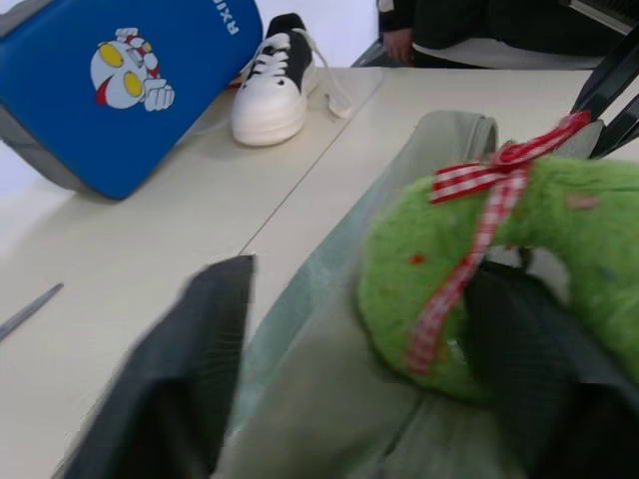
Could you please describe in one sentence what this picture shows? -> A green fuzzy item with a red and white checkered ribbon is near dark gripper fingers over a pale table, with a blue case bearing a cartoon character and a black and white shoe further back.
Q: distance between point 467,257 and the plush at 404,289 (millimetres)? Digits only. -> 16
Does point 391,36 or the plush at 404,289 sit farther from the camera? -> point 391,36
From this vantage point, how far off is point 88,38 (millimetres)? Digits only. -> 380
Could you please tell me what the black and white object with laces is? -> A sneaker
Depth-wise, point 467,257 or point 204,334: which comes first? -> point 204,334
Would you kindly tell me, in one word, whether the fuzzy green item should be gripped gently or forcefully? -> Gently
